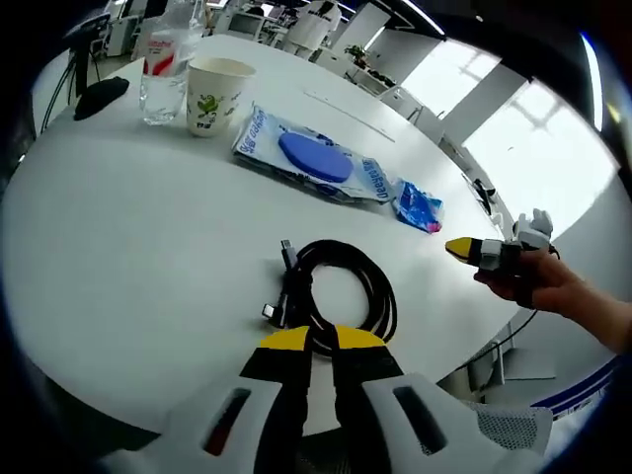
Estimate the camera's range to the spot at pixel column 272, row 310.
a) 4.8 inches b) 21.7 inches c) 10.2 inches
a
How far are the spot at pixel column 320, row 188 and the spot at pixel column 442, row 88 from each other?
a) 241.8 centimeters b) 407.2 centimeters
b
